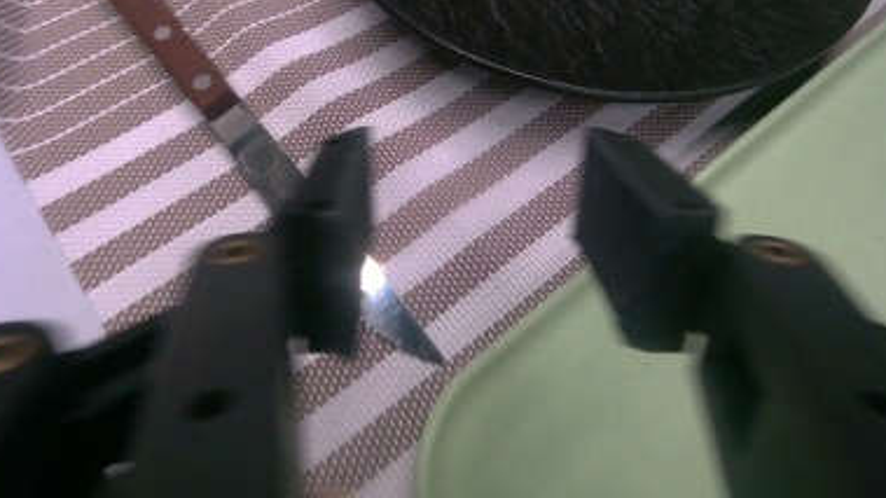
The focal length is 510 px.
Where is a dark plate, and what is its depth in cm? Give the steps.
Position in the image: (627, 8)
Endpoints: (398, 18), (859, 18)
Span in pixels = 859 - 398 = 461 px
Real span ≈ 14.8 cm
Distance from the camera = focal length * real span / span in pixels = 510 * 14.8 / 461 = 16.4 cm
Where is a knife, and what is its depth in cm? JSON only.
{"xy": [227, 122], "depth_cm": 17.0}
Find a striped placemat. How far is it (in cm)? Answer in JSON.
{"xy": [499, 218], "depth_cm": 15.7}
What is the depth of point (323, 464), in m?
0.130
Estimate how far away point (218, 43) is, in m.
0.183
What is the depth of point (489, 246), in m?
0.153
